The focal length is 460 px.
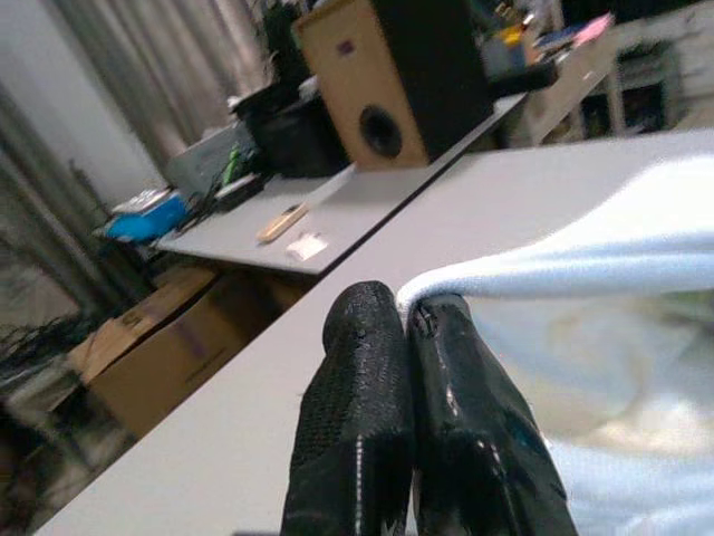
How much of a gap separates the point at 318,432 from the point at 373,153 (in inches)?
38.61

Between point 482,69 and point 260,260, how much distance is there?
0.633 m

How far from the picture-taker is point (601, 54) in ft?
4.286

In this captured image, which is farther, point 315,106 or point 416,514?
point 315,106

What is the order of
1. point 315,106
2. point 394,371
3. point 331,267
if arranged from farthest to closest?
point 315,106 > point 331,267 > point 394,371

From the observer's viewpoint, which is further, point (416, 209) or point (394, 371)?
point (416, 209)

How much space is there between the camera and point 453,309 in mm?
81

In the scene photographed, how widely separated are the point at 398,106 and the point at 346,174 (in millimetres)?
254

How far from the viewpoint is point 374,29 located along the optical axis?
0.816m

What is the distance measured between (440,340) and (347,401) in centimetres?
2.0

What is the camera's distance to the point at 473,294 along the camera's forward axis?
0.089m

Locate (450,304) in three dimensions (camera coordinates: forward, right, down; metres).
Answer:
(0.083, 0.017, 0.007)

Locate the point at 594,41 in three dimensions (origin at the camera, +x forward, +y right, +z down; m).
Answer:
(1.266, 0.665, -0.640)

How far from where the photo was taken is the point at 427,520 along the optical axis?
64 millimetres

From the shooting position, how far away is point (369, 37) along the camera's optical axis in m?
0.834

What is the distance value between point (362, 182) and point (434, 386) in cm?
94.8

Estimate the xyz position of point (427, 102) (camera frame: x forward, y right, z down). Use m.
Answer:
(0.888, 0.134, -0.326)

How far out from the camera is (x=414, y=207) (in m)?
0.794

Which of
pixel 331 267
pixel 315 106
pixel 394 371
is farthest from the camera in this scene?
pixel 315 106

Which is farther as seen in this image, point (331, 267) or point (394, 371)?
point (331, 267)

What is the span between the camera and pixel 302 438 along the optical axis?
62 mm

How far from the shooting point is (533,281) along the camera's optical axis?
0.290 feet

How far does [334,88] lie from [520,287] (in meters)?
0.969
